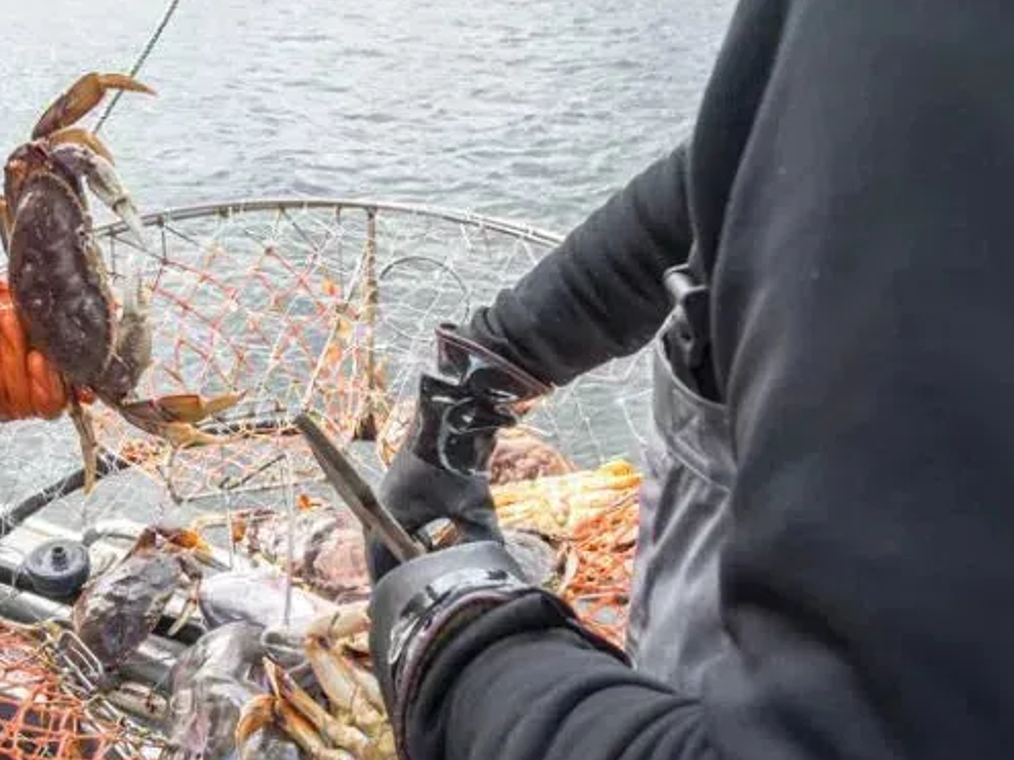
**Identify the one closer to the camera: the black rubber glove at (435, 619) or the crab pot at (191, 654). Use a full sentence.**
In this photo, of the black rubber glove at (435, 619) and the crab pot at (191, 654), the one closer to the camera is the black rubber glove.

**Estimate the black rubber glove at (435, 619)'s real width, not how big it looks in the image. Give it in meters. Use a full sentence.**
In reality, the black rubber glove at (435, 619) is 0.108 m wide.

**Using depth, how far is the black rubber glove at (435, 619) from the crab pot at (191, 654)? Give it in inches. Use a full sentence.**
The crab pot at (191, 654) lies at a distance from the black rubber glove at (435, 619) of about 30.2 in.

